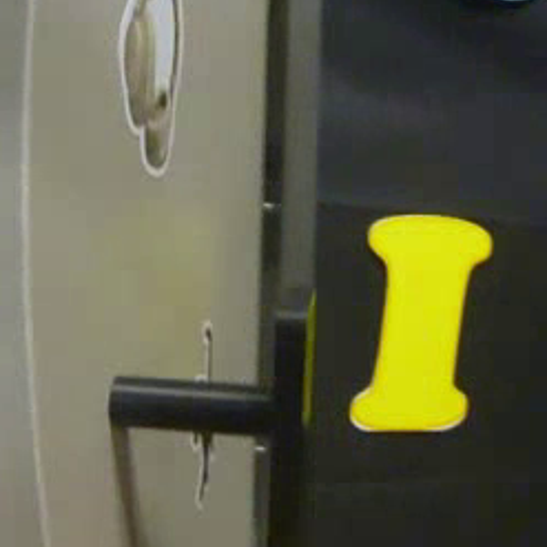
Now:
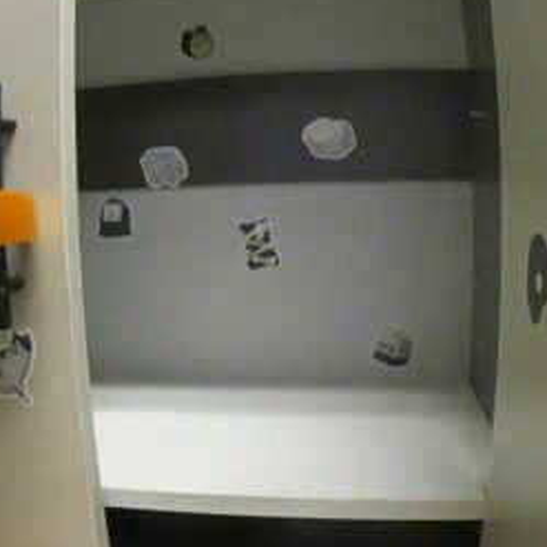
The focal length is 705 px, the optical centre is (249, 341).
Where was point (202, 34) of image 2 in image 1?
out of view
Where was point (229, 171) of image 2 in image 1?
hidden
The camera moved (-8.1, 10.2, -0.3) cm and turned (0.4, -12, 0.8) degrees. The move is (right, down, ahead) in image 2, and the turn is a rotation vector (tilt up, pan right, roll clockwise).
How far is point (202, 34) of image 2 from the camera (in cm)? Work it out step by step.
Same point in image 1: out of view, so can't triangulate
Depth by eye ~ 66.4 cm
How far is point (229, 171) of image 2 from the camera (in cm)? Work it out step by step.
Same point in image 1: hidden, so can't triangulate
Depth by eye ~ 69.4 cm
